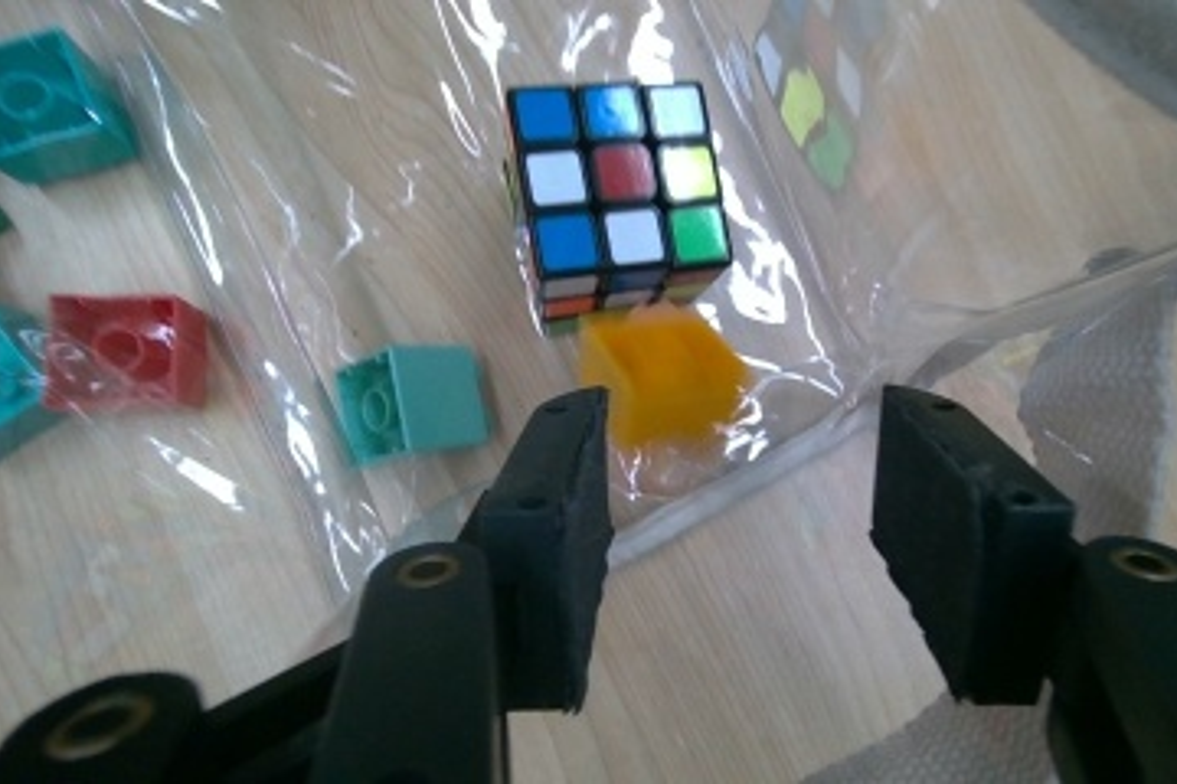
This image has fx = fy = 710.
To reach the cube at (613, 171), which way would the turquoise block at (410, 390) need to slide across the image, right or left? Right
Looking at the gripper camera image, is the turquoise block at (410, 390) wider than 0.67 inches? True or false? True
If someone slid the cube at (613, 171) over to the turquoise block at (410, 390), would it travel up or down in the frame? Down
